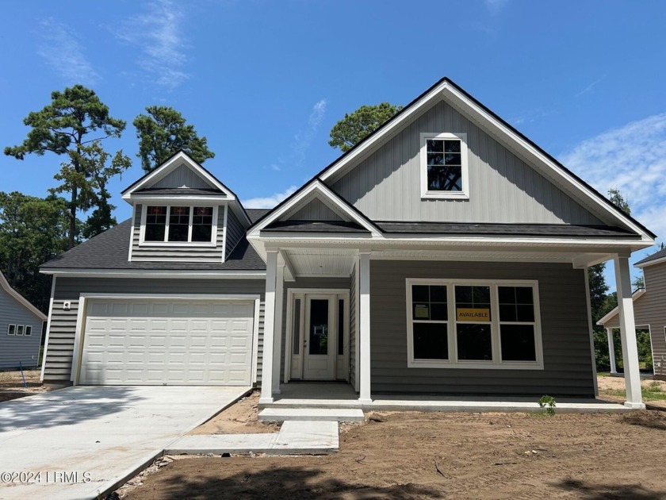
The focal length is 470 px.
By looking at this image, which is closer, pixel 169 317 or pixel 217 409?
pixel 217 409

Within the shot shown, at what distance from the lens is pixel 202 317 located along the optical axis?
1262 cm

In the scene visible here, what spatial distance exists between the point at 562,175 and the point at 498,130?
1.55m

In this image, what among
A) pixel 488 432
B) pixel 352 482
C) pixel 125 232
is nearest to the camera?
pixel 352 482

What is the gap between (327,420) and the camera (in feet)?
23.9

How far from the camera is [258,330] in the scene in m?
12.4

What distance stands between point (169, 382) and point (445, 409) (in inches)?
304

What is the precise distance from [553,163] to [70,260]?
12.3 m

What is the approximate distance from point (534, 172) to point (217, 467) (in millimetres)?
8190

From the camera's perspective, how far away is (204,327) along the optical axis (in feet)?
41.2

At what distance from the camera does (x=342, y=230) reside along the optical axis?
8.25 meters

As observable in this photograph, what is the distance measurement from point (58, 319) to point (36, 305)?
35316 millimetres

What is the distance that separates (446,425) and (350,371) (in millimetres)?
4356

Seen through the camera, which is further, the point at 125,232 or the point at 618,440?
the point at 125,232

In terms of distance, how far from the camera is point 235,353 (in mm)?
12414

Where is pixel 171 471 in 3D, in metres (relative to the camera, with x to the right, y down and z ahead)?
(-1.63, 2.24, 4.73)

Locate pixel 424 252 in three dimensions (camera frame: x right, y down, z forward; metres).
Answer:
(1.80, 0.05, 9.20)

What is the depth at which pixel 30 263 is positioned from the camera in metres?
40.0

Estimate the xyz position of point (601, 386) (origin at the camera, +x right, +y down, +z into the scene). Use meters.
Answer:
(8.45, 4.28, 14.73)

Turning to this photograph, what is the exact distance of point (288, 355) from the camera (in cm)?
1223

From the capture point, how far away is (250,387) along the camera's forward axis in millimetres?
12016

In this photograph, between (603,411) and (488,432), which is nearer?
(488,432)

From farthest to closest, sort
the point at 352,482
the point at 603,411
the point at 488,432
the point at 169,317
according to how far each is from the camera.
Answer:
the point at 169,317, the point at 603,411, the point at 488,432, the point at 352,482
